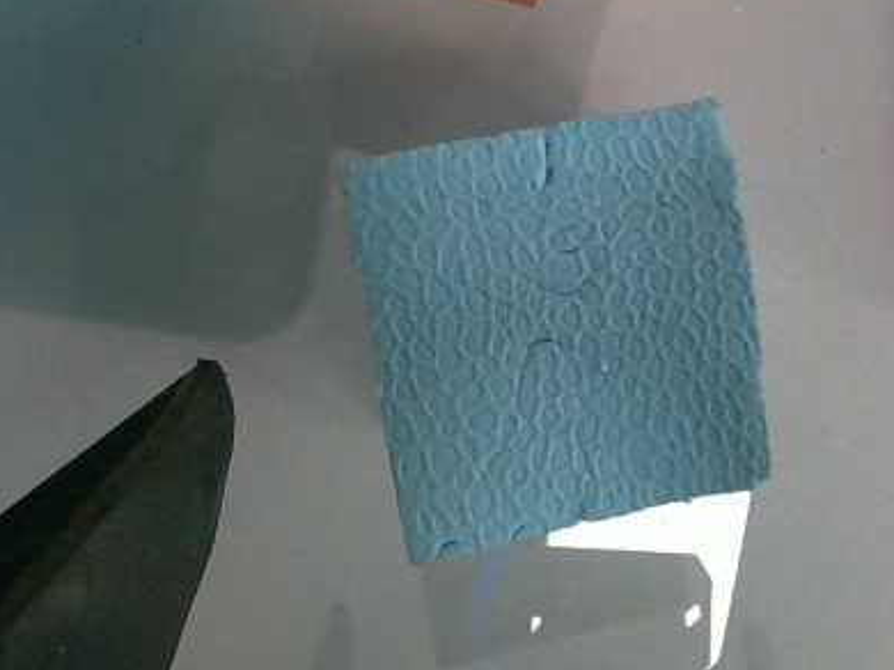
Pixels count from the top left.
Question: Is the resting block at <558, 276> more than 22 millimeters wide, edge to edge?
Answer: yes

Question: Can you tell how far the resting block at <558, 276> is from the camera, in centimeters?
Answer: ~13.0 centimeters

